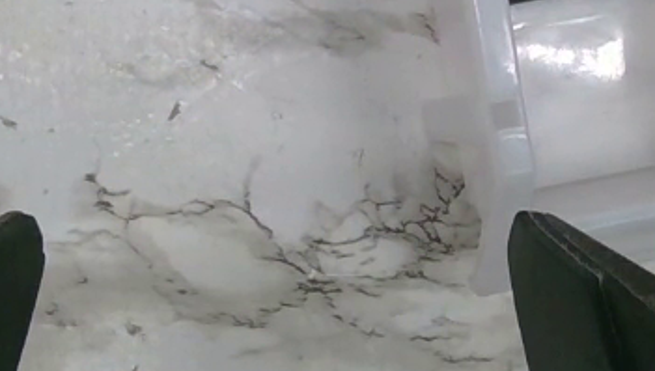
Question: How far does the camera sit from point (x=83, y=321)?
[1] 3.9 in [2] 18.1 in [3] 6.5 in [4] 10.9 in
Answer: [4] 10.9 in

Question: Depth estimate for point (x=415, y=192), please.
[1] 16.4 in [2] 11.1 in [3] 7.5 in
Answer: [2] 11.1 in

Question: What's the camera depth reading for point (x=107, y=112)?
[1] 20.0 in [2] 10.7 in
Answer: [2] 10.7 in

